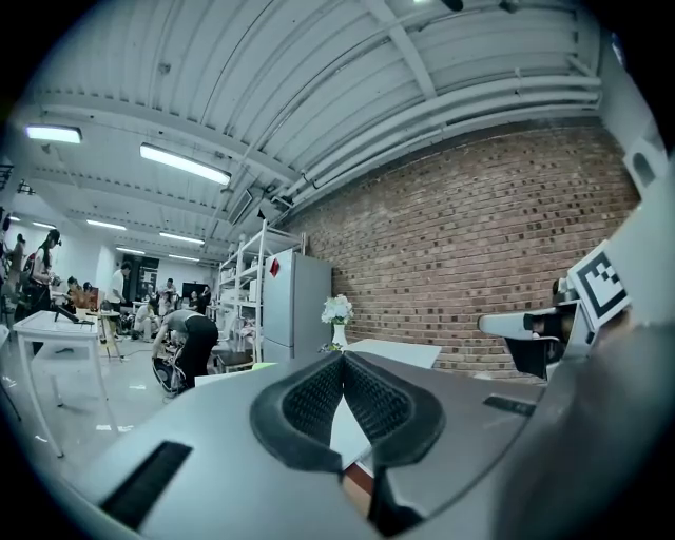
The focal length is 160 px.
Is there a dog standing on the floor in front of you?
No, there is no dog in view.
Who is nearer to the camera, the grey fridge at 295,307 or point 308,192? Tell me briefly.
Closer: the grey fridge at 295,307
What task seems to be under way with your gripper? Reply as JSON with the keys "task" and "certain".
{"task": "unclear; the gripper is facing the room and no object is clearly being handled", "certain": false}
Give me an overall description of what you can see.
I'm looking out over a large workshop-like room with a white ceiling, long bright lights and a brick wall. There is a fridge next to white shelving, a vase of pale flowers, and several people in the background, one of them bending over. Dark gripper fingers are close to the camera, and a black-and-white square marker is off to the right.
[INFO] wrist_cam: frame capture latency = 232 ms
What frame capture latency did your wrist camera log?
The logged frame capture latency was 232 ms.
